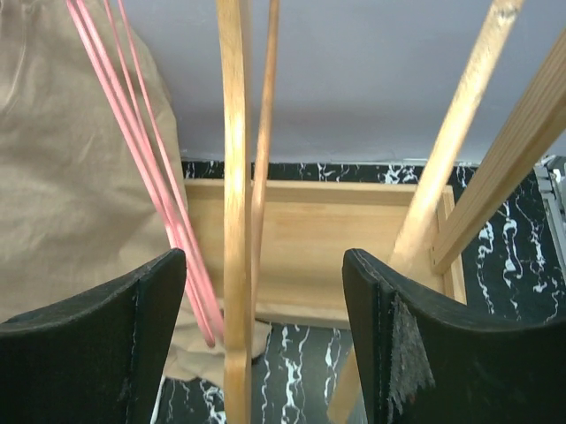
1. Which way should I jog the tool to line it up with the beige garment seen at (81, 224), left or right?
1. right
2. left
2
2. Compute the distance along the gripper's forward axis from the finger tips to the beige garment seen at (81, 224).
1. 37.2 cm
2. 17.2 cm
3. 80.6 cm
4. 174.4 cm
2
